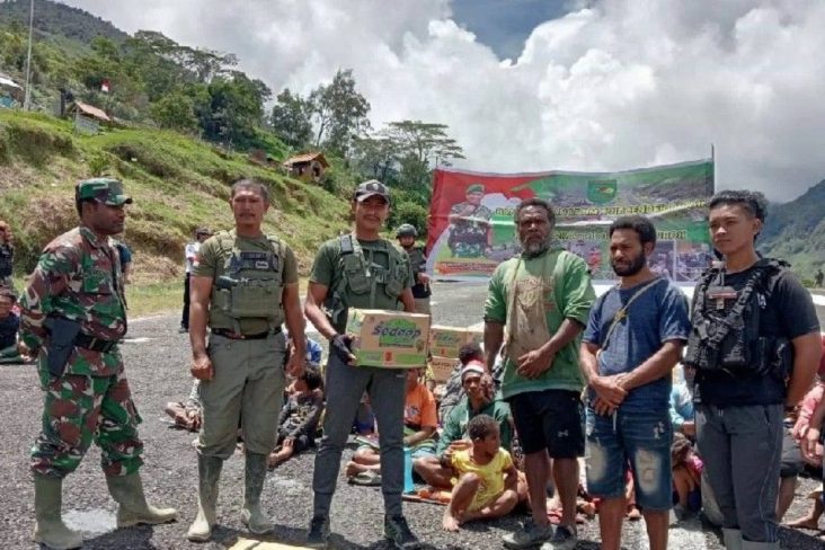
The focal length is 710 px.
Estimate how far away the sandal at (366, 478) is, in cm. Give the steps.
Endpoints: (348, 478), (381, 478)
True size ≈ 25.3 cm
Apparent size = 381 - 348 = 33 px
Distance from the camera = focal length * true size / apparent size = 710 * 25.3 / 33 = 544.3 cm
